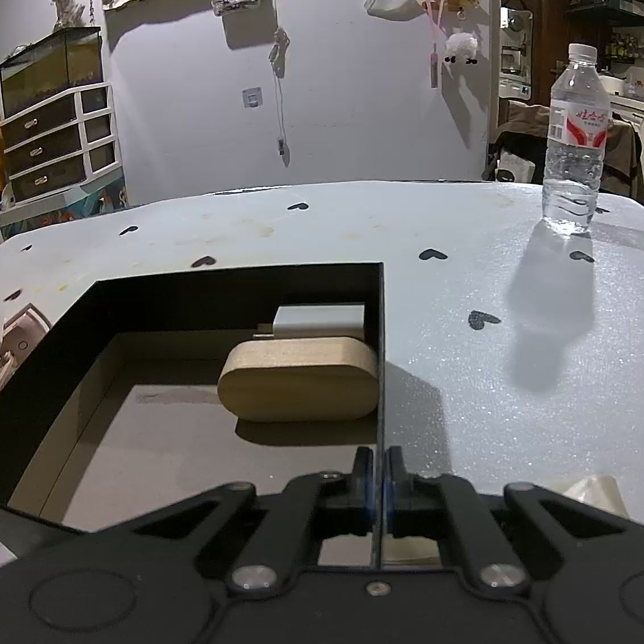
Please compare the black box at 163,298 and the oval wooden block at 298,380 and say which is nearer to the camera. The oval wooden block
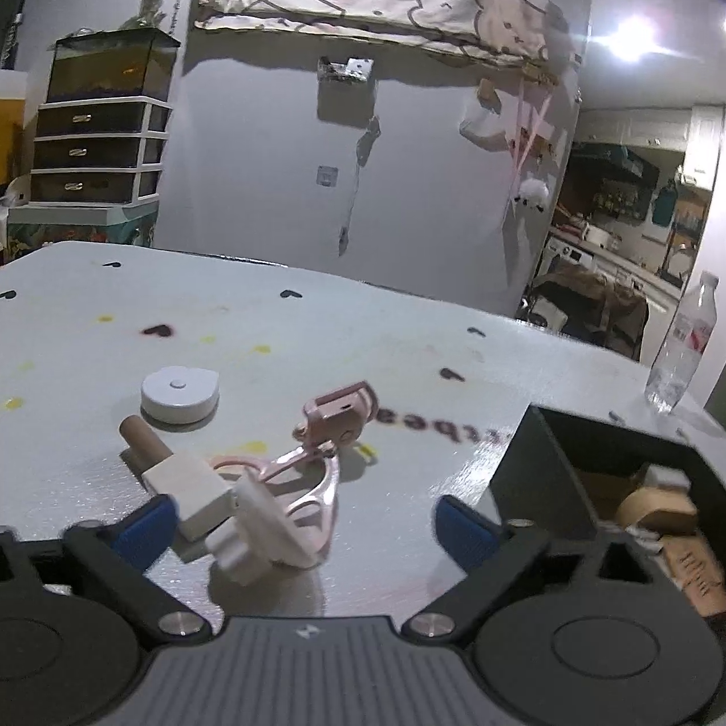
Please compare the fish tank at 110,72 and the black box at 524,487 and say which is nearer to the camera. The black box
